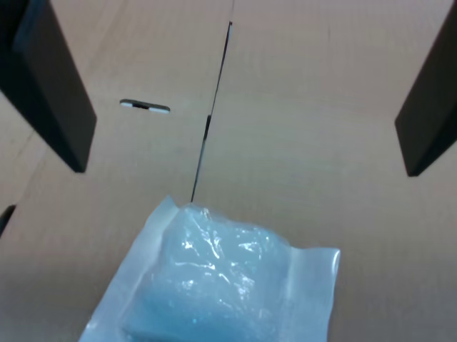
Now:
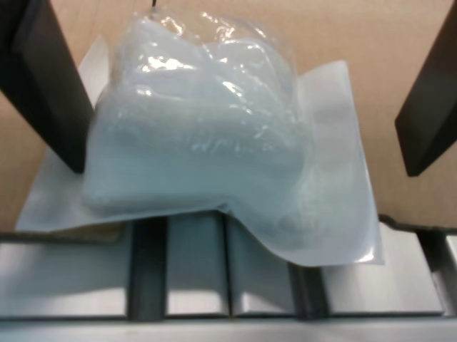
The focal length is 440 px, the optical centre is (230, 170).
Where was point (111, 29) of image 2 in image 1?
[167, 181]
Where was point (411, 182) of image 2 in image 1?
[375, 335]
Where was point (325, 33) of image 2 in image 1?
[330, 186]
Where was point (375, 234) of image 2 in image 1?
out of view
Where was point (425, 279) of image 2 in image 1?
out of view
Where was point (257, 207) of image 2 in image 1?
out of view
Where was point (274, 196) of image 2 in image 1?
out of view
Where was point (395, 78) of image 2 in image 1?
[381, 233]
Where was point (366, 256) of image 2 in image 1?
out of view
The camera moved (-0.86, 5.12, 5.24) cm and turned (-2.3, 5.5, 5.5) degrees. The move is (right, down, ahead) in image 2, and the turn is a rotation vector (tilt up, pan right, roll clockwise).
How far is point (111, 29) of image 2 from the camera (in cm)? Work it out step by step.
Match in image 1: (167, 181)
Lens distortion: small
With the camera's turn undone = (167, 181) rotated by (2.3, -5.5, -5.5) degrees = (124, 172)
Parallax in y = 172 - 29 = 143 px
Pixels from centre = 172 - 170 = 2 px
Depth = (focal length * move down - pixels from centre * move ahead) / parallax = (440 * 5.12 - 2 * 5.24) / 143 = (2252.8 - 10.48) / 143 = 2242.32 / 143 = 15.7 cm
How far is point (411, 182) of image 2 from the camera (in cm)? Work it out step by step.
Match in image 1: (375, 335)
Lens distortion: small
With the camera's turn undone = (375, 335) rotated by (2.3, -5.5, -5.5) degrees = (341, 299)
Parallax in y = 299 - 182 = 117 px
Pixels from centre = 299 - 170 = 129 px
Depth = (focal length * move down - pixels from centre * move ahead) / parallax = (440 * 5.12 - 129 * 5.24) / 117 = (2252.8 - 675.96) / 117 = 1576.84 / 117 = 13.5 cm
